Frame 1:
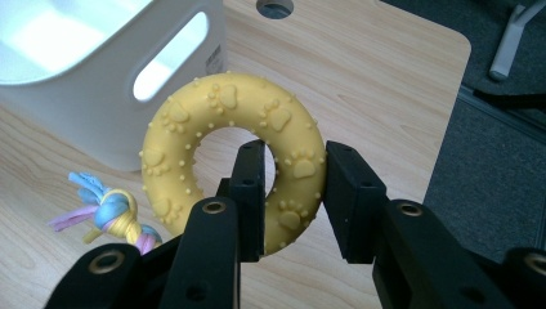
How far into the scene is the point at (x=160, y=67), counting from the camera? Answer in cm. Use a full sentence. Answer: The range from the camera to the point at (x=160, y=67) is 31.3 centimeters.
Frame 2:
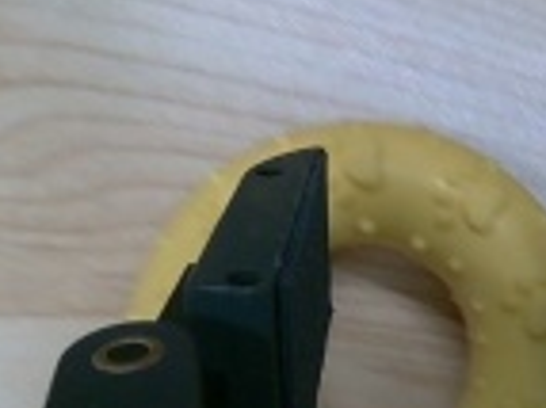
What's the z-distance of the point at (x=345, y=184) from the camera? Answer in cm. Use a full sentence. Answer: From the look of it, the point at (x=345, y=184) is 12.1 centimeters from the camera.
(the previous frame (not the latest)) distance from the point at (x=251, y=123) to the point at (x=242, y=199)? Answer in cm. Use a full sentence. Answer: As the crow flies, the point at (x=251, y=123) to the point at (x=242, y=199) is 2.9 centimeters.
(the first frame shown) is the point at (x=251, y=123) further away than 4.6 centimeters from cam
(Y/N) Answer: Y
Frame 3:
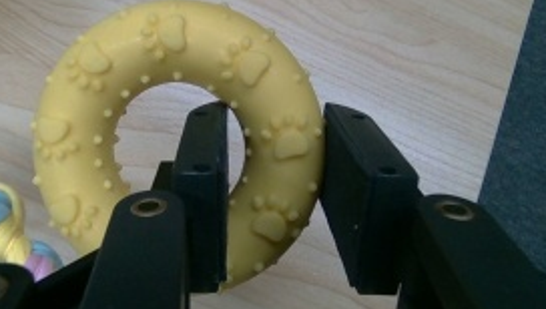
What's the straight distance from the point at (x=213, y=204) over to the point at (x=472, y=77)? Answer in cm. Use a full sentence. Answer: distance from the point at (x=213, y=204) to the point at (x=472, y=77) is roughly 17.7 centimeters
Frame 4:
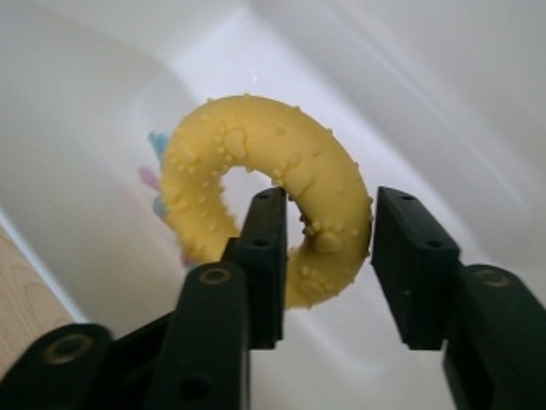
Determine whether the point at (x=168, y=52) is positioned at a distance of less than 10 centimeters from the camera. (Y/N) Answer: N
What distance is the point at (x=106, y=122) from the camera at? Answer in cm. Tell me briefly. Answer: The point at (x=106, y=122) is at a depth of 22.8 centimeters.
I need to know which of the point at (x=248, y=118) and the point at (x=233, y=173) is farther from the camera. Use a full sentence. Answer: Of the point at (x=248, y=118) and the point at (x=233, y=173), the one with the larger depth is the point at (x=233, y=173).
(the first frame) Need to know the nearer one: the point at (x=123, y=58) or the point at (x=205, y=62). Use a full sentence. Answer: Looking at the point at (x=123, y=58) and the point at (x=205, y=62), the camera sits closer to the point at (x=123, y=58).
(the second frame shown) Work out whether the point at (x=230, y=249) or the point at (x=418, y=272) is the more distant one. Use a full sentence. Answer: Between the point at (x=230, y=249) and the point at (x=418, y=272), the one lying at greater depth is the point at (x=418, y=272).
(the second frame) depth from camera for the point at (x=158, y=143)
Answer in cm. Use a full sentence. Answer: In camera coordinates, the point at (x=158, y=143) has a depth of 14.4 centimeters.
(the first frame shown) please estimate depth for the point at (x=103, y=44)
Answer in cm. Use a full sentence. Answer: The point at (x=103, y=44) has a depth from the camera of 14.1 centimeters.
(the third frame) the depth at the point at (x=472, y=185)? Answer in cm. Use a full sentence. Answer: The distance from the camera to the point at (x=472, y=185) is 19.8 centimeters.
